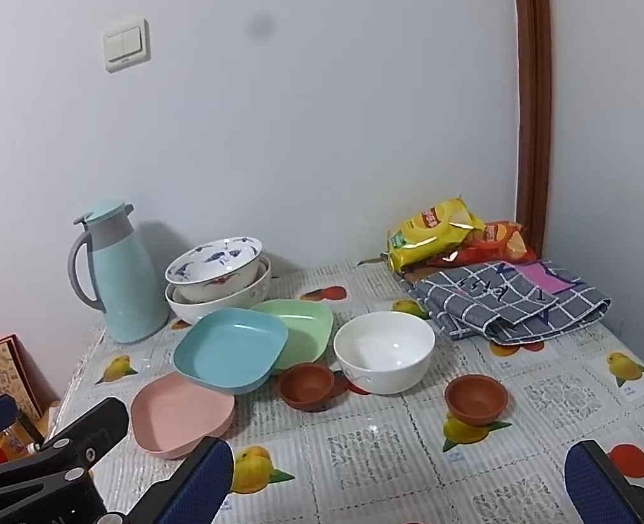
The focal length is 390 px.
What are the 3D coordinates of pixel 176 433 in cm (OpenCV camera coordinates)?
(-19.3, 20.3, 43.6)

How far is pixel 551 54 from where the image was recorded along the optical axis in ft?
2.126

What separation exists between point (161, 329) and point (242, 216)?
264 millimetres

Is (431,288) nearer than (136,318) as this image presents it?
Yes

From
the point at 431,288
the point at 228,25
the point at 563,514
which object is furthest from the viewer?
the point at 228,25

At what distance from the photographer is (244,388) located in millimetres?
430

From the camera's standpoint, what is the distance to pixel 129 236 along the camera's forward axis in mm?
630

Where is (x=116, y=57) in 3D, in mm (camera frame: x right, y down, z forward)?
(-405, -398, 598)

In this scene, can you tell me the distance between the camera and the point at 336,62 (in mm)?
680

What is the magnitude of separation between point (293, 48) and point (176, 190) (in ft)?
1.111

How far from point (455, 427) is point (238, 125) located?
62.1 centimetres

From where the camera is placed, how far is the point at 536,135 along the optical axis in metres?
0.735

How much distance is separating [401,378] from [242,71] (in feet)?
1.951

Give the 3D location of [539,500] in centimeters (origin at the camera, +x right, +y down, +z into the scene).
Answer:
(19.9, 22.1, 27.6)

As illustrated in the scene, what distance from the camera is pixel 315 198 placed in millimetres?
773

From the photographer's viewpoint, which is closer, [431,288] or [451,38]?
[431,288]

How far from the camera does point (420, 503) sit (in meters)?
0.307

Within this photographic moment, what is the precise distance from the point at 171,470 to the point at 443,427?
32.1cm

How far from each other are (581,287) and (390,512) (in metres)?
0.461

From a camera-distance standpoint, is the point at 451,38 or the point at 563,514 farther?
the point at 451,38

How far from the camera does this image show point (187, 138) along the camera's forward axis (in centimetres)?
69.0

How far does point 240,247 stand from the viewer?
743 mm

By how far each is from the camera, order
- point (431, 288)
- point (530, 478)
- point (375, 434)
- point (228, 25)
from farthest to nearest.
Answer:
point (228, 25) > point (431, 288) > point (375, 434) > point (530, 478)
